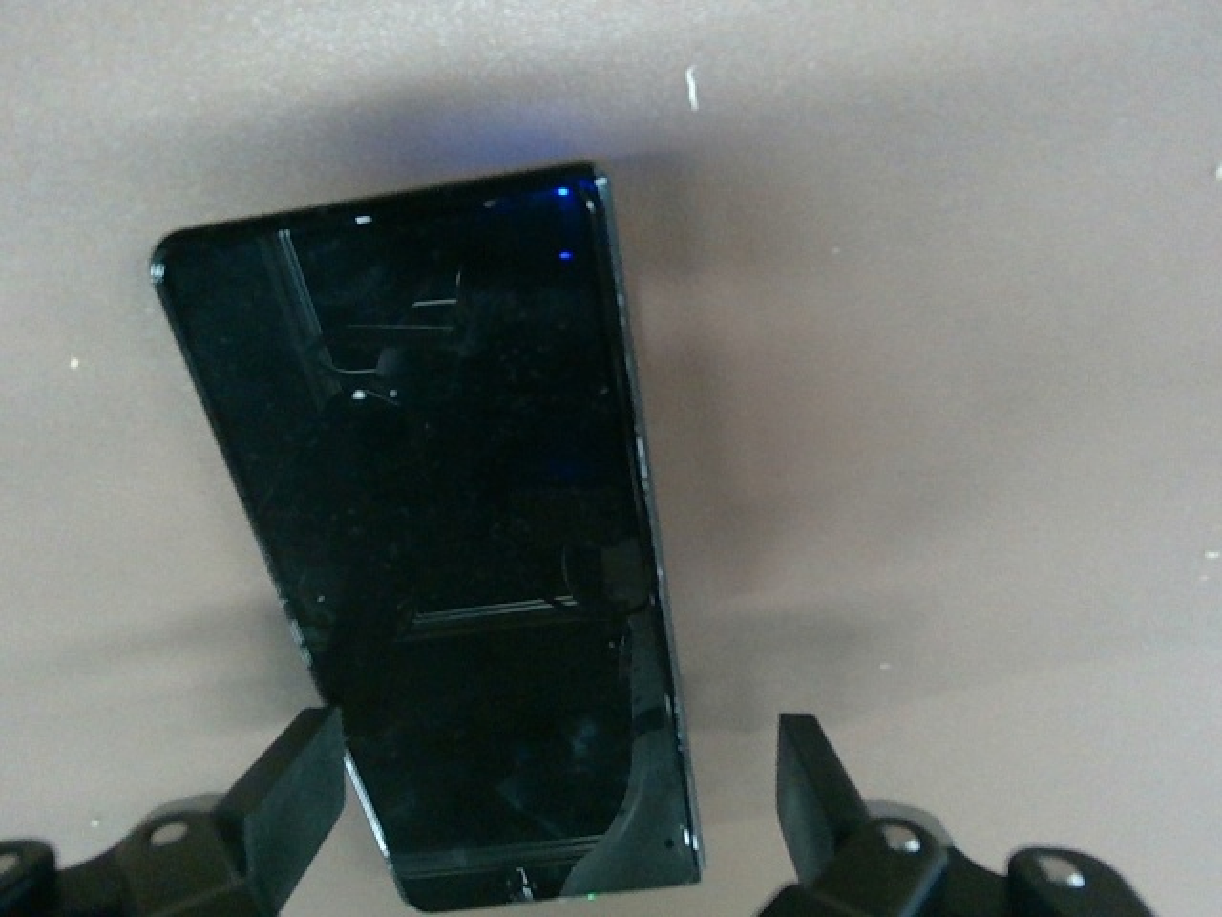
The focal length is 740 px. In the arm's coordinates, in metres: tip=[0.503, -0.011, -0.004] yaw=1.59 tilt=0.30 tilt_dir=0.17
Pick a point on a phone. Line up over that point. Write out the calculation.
Phone: pixel (409, 362)
Spot straight below the gripper: (567, 730)
Error right in the picture: about -0.022 m
Error up in the picture: about 0.088 m
Picture right, in the arm's axes = (cos(yaw), sin(yaw)) = (cos(1.59), sin(1.59)) = (-0.019, 1.000)
Picture up, in the arm's axes = (-sin(yaw), cos(yaw)) = (-1.000, -0.019)
Move = error right * picture right + error up * picture up = -0.022 * (-0.019, 1.000) + 0.088 * (-1.000, -0.019) = (-0.088, -0.024) m
Goal = tip + move = (0.503, -0.011) + (-0.088, -0.024) = (0.415, -0.035) m
Length of the move = sqrt((-0.088)^2 + (-0.024)^2) = 0.091 m
Lined up already (within 0.02 m)? 0.091 >= 0.02, so no
